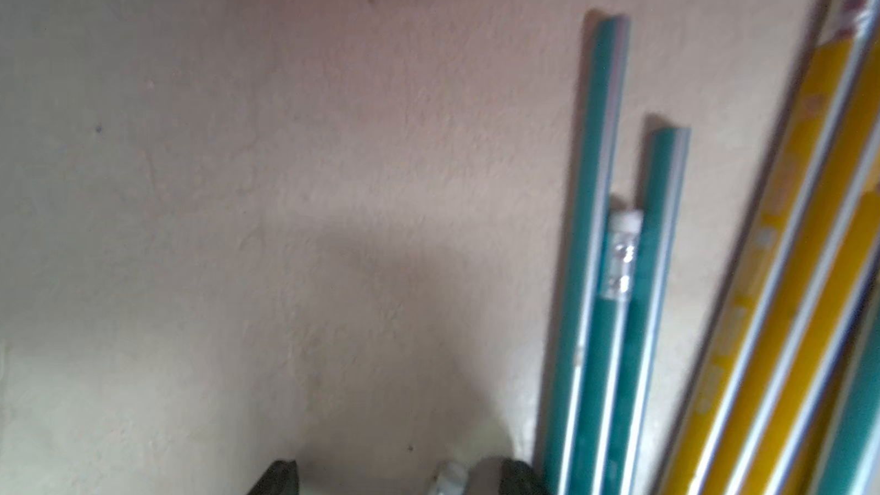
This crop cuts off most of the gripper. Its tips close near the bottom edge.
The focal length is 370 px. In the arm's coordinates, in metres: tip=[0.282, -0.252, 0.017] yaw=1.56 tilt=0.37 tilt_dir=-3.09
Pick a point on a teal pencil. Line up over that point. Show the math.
Teal pencil: pixel (614, 29)
Spot straight below the gripper: (405, 479)
Offset right in the image ≈ 0.046 m
Offset up in the image ≈ 0.102 m
Image right, in the arm's axes = (cos(yaw), sin(yaw)) = (cos(1.56), sin(1.56)) = (0.011, 1.000)
Image up, in the arm's axes = (-sin(yaw), cos(yaw)) = (-1.000, 0.011)
Move = offset right · image right + offset up · image up = 0.046 · (0.011, 1.000) + 0.102 · (-1.000, 0.011) = (-0.101, 0.047) m
New position = tip + move = (0.282, -0.252) + (-0.101, 0.047) = (0.181, -0.205) m
Length of the move = √((-0.101)² + 0.047²) = 0.111 m
Already lined up (within 0.02 m)? 0.111 ≥ 0.02, so no
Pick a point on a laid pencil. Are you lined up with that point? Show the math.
Laid pencil: pixel (782, 185)
Spot straight below the gripper: (405, 479)
Offset right in the image ≈ 0.083 m
Offset up in the image ≈ 0.069 m
Image right, in the arm's axes = (cos(yaw), sin(yaw)) = (cos(1.56), sin(1.56)) = (0.011, 1.000)
Image up, in the arm's axes = (-sin(yaw), cos(yaw)) = (-1.000, 0.011)
Move = offset right · image right + offset up · image up = 0.083 · (0.011, 1.000) + 0.069 · (-1.000, 0.011) = (-0.068, 0.084) m
New position = tip + move = (0.282, -0.252) + (-0.068, 0.084) = (0.214, -0.168) m
Length of the move = √((-0.068)² + 0.084²) = 0.108 m
Lined up (within 0.02 m)? 0.108 ≥ 0.02, so no
